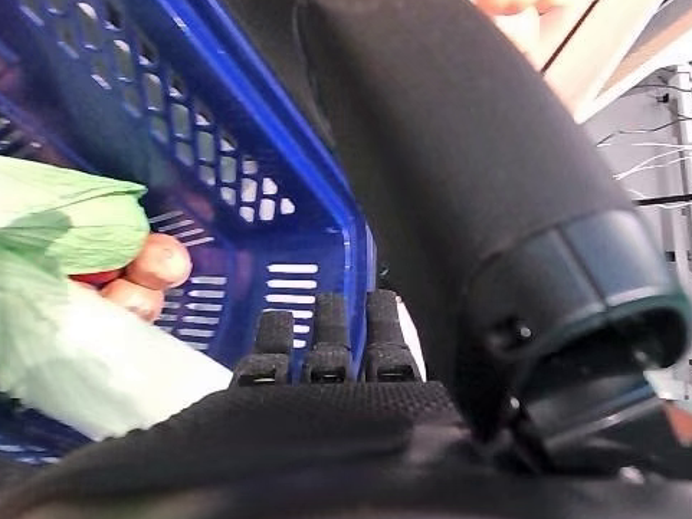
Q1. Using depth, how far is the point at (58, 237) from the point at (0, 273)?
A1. 10.0 centimetres

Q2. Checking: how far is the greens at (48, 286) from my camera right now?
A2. 27.9 centimetres

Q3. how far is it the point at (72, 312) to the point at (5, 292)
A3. 3.7 centimetres

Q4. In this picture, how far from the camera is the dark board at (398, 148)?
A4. I can't see the dark board here.

